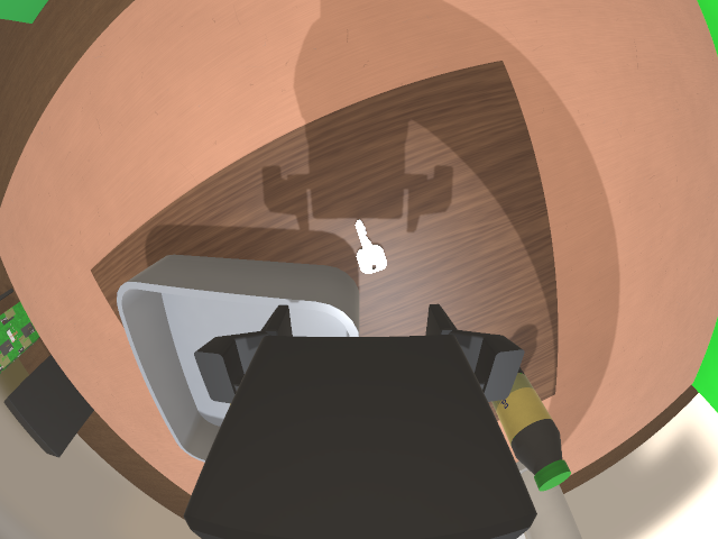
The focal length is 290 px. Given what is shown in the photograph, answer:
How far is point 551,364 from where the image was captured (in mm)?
268

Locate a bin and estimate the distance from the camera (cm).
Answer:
[195, 321], 24.4 cm

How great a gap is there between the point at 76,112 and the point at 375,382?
366mm

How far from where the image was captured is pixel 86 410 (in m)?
1.089

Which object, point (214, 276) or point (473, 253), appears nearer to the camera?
point (214, 276)

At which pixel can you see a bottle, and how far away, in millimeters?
[532, 434], 183 millimeters

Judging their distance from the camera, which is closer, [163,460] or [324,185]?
[324,185]

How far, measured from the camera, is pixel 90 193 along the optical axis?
7.79 inches

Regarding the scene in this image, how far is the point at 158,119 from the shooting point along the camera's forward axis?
178mm

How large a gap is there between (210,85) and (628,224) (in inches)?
16.13

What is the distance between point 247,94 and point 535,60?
0.751 feet

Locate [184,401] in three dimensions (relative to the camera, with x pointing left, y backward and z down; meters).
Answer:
(0.201, -0.267, 0.152)

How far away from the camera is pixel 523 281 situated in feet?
0.752

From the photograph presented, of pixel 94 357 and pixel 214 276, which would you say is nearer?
pixel 214 276

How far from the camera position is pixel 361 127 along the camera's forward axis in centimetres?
18.6

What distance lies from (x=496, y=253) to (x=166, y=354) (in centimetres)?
32.5

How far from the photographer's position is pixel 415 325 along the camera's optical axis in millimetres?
245

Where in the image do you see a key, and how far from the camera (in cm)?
(369, 253), 21.8 cm

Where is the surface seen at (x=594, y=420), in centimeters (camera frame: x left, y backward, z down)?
(-40.1, -32.8, 25.7)

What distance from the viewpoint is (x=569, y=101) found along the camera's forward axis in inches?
6.65
